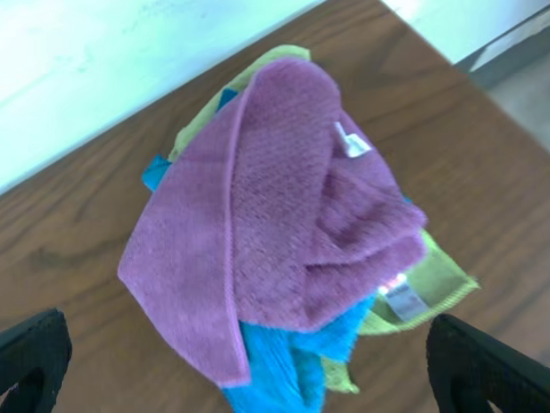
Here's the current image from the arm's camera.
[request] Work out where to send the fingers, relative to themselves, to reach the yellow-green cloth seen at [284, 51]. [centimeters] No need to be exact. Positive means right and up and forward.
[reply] [3, 6, 28]
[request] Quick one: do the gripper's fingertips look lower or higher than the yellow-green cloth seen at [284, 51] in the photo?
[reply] lower
